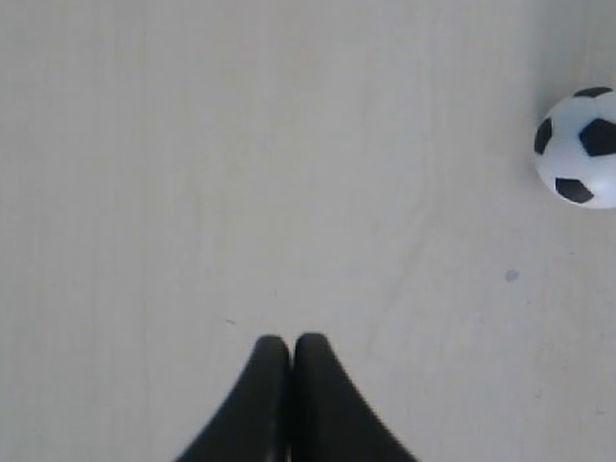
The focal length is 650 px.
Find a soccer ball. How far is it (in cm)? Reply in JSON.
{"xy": [602, 143], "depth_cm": 17.7}
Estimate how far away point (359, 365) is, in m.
0.22
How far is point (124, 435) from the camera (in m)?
0.21
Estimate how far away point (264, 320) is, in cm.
21.1
